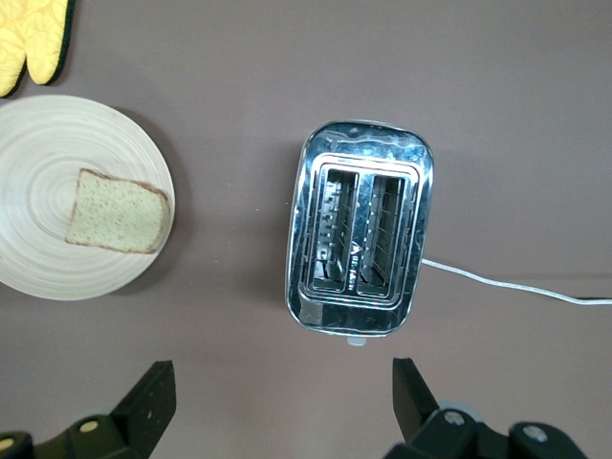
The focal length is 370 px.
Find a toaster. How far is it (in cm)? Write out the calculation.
Pixel: (359, 239)
Opposite edges: (347, 335), (369, 122)
Apparent size = sqrt((369 - 347)**2 + (335 - 122)**2) = 214 px
Real size ~ 24.6 cm
Distance from the camera = focal length * real size / apparent size = 370 * 24.6 / 214 = 42.5 cm
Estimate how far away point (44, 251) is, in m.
0.59
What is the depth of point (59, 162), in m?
0.56
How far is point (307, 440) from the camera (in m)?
0.65
